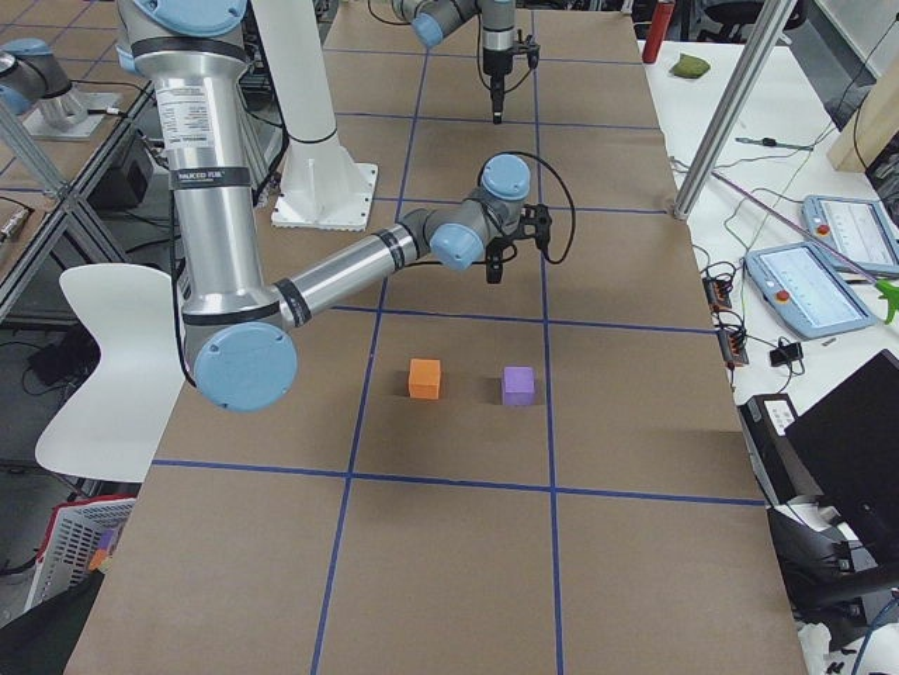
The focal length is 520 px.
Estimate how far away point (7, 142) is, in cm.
136.6
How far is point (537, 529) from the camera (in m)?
0.96
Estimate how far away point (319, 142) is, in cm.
127.2
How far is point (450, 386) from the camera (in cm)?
113.2
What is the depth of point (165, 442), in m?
1.06
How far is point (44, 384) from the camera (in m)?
1.95
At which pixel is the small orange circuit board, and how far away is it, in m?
(718, 291), 1.377 m
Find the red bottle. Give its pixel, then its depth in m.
(659, 26), 1.983 m
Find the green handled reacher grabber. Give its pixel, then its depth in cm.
(889, 291), 131.2 cm
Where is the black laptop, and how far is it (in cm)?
(849, 439), 86.6 cm
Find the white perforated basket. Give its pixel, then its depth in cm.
(82, 533), 165.7 cm
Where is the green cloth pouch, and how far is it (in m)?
(687, 66), 2.041 m
